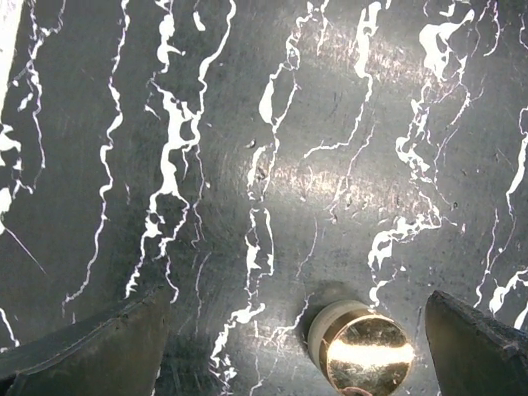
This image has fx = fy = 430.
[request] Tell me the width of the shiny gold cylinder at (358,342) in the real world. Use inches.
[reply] I'd say 2.7 inches.
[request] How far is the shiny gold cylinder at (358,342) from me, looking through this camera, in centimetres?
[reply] Estimated at 25.7 centimetres.
